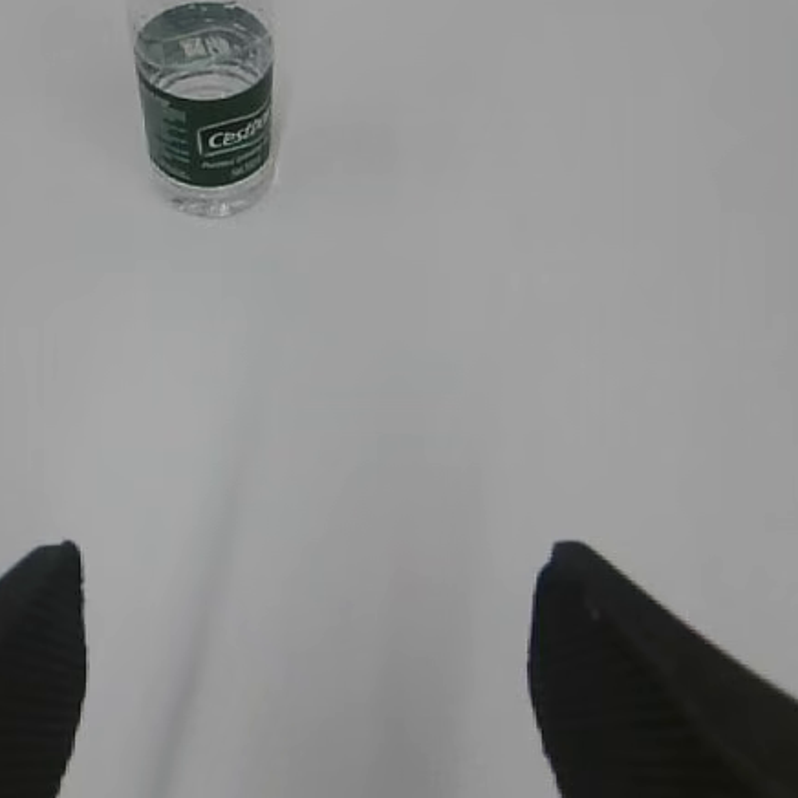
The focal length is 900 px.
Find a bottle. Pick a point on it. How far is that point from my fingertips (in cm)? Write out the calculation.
Where the fingertips would meet: at (304, 575), depth ≈ 12.1 cm
Bottle: at (204, 114), depth ≈ 38.6 cm
Forward = object depth − fingertip depth = 38.6 − 12.1 = 26.5 cm
Right of the fingertips ≈ -4.6 cm
Down from the fingertips ≈ -14.2 cm
Straight-line distance = √(forward² + right² + down²) = √(26.5² + (-4.6)² + (-14.2)²) = 30.4 cm
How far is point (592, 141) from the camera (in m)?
0.488
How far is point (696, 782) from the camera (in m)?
0.077
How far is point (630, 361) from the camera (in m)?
0.420
